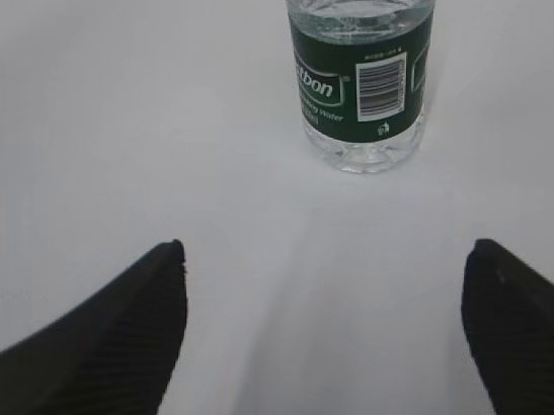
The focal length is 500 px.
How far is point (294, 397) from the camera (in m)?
0.174
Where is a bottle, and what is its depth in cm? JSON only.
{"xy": [362, 62], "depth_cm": 19.0}
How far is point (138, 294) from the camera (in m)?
0.088
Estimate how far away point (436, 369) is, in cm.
17.6
